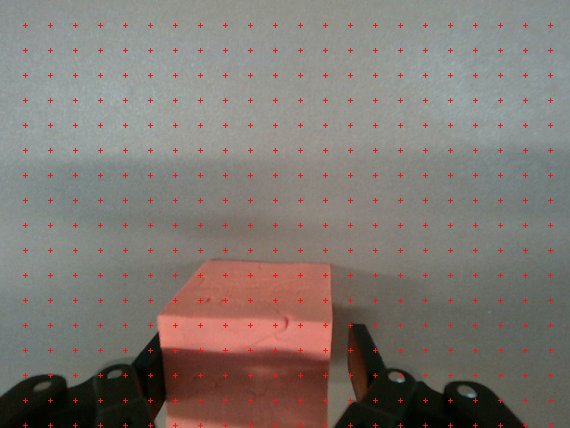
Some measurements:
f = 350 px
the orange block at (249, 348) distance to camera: 12.5 centimeters.
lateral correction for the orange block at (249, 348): Left: 0.3 centimeters.
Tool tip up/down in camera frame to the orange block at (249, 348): Up.
